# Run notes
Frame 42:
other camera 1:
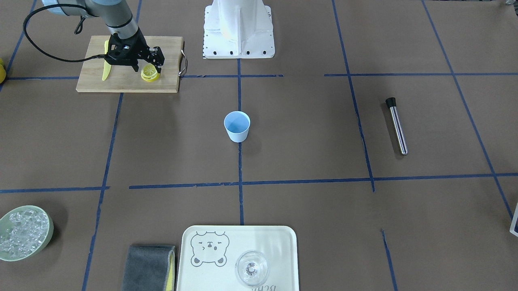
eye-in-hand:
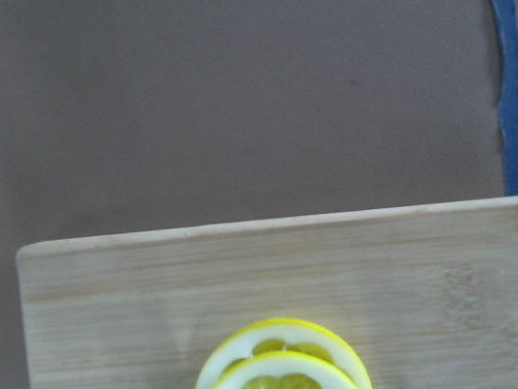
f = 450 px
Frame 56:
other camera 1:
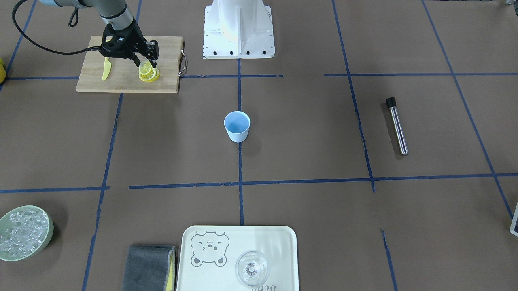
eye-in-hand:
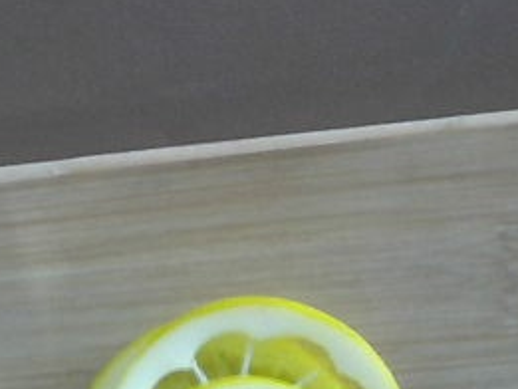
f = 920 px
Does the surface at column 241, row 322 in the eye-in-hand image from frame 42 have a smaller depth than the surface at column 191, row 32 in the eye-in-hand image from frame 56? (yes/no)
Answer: yes
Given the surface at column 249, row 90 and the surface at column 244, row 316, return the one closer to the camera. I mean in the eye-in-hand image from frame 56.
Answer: the surface at column 244, row 316
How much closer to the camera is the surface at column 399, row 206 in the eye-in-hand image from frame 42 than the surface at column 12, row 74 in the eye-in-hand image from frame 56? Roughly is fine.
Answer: 3 cm
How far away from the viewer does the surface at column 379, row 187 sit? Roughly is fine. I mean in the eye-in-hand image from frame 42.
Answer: 17 cm
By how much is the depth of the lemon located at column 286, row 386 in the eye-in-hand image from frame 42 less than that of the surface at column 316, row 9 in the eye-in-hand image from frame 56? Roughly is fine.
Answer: 7 cm
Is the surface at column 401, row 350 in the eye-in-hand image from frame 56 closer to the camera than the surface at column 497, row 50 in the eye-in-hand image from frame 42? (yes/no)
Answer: no
